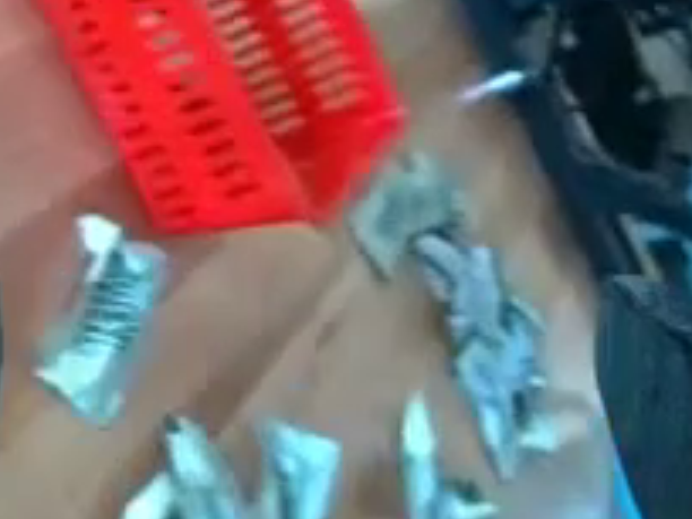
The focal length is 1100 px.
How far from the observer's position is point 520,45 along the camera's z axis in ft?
2.533

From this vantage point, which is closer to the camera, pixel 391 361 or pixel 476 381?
pixel 391 361

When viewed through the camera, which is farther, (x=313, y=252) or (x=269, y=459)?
(x=313, y=252)

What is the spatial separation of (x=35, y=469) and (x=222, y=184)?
10.0 cm

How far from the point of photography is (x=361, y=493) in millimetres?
413

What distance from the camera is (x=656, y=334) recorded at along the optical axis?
0.335ft

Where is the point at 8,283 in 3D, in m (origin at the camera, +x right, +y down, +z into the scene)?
(-0.089, 0.006, 0.283)

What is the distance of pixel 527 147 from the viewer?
0.780 metres

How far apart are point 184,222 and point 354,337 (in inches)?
5.01

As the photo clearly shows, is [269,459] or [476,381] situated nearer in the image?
[269,459]

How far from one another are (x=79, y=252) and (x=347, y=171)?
0.094 m

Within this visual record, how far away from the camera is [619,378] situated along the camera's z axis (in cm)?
11.3

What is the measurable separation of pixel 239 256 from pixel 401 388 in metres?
0.114

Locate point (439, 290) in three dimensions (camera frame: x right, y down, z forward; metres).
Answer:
(0.042, 0.013, 0.537)

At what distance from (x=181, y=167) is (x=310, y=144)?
0.088 metres

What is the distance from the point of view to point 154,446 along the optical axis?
0.316 meters

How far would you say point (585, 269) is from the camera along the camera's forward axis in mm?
793

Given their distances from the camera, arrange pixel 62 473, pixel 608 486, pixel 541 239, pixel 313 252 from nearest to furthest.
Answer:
1. pixel 62 473
2. pixel 313 252
3. pixel 608 486
4. pixel 541 239

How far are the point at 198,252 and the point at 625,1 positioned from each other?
157 mm

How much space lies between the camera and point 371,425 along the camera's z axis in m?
0.435

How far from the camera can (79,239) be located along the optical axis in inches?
12.37

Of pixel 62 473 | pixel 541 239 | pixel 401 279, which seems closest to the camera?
pixel 62 473

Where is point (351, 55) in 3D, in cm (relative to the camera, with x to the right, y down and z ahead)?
(0.1, -7.6, 40.8)
